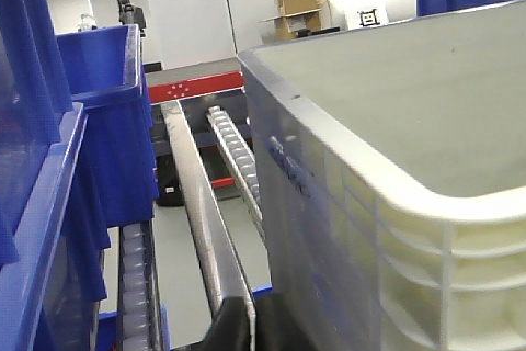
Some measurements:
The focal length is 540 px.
the lanes seen at (134, 318) forward distance from tips along the approach axis (mm) ... 324
left/right shift for the lanes seen at (134, 318) (mm; use signs: + is left) ... +104
